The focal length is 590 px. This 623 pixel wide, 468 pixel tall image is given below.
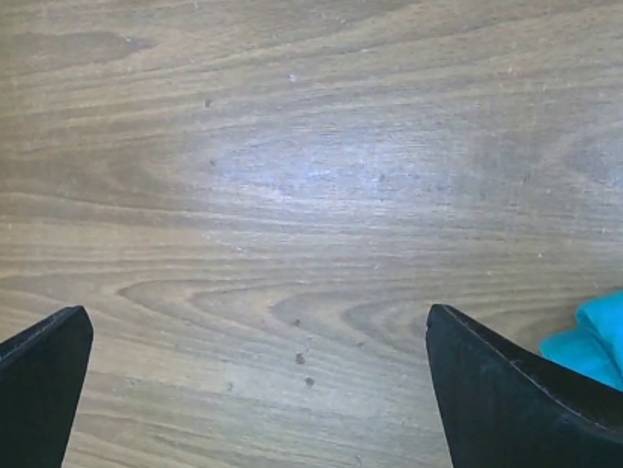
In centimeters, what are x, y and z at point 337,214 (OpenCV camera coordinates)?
(1.1, -0.9, 26.1)

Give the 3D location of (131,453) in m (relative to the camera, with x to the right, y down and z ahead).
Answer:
(-0.096, 0.117, 0.306)

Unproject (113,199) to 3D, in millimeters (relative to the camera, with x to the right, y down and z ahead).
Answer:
(-106, -19, 310)

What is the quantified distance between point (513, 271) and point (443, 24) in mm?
104

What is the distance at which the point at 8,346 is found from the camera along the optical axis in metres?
0.113

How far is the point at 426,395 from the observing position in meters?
0.246

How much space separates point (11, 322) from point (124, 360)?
0.287 ft

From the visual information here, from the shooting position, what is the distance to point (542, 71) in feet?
0.755

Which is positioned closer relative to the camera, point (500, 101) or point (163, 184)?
point (500, 101)

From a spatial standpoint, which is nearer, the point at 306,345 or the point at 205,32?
the point at 306,345

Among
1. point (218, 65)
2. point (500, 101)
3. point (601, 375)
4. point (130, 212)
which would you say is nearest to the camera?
point (601, 375)

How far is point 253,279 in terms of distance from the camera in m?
0.278

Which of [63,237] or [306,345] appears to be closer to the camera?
[306,345]

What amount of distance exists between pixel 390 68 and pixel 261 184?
77 mm

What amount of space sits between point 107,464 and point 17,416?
23.3cm

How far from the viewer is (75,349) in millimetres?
136

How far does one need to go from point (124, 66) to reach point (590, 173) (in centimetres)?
22.9

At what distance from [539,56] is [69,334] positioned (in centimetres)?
19.5

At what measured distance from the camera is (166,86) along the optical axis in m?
0.297

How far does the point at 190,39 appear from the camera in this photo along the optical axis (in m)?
0.292

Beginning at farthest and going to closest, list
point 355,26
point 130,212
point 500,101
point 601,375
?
point 130,212
point 355,26
point 500,101
point 601,375

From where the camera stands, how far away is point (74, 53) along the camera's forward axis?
1.055 feet

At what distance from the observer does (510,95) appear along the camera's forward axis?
0.234 m
